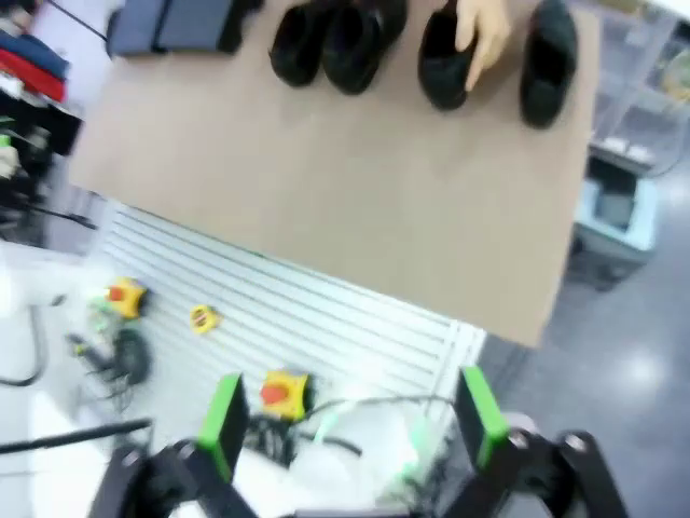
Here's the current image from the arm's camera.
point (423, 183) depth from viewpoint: 0.568 meters
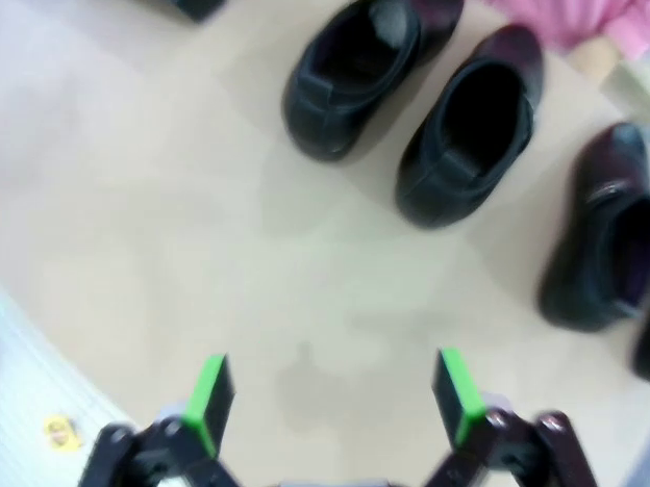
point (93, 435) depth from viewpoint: 0.420 meters
